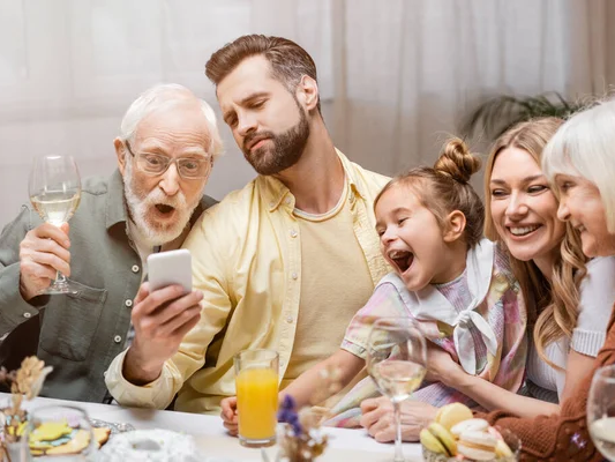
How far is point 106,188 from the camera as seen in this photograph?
2.52 m

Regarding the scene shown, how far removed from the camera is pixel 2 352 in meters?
2.51

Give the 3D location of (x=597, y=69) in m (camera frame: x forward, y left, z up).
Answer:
(3.65, -1.19, 0.66)

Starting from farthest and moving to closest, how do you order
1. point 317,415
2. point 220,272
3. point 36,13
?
point 36,13 > point 220,272 > point 317,415

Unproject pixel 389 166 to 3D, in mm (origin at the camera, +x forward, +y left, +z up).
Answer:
(3457, -319, 250)

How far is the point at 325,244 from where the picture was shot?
248 cm

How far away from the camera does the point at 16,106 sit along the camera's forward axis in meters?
3.17

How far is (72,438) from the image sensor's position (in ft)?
4.11

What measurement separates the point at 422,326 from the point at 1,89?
1.86 m

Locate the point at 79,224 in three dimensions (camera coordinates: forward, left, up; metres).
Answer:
(2.46, 0.63, 0.02)

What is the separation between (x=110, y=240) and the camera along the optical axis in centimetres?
245

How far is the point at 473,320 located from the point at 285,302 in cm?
56

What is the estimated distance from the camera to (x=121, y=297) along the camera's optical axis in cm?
242

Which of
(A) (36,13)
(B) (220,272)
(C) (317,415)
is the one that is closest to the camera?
(C) (317,415)

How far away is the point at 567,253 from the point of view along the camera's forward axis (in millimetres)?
1934

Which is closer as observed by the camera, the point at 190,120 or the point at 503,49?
the point at 190,120

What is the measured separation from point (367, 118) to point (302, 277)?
3.71 feet

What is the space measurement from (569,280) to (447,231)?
373 millimetres

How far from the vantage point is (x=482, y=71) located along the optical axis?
3.51m

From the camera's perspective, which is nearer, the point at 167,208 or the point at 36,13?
the point at 167,208

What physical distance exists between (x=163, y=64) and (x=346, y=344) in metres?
1.45

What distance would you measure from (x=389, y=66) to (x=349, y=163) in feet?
2.94

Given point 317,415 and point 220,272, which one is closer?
point 317,415
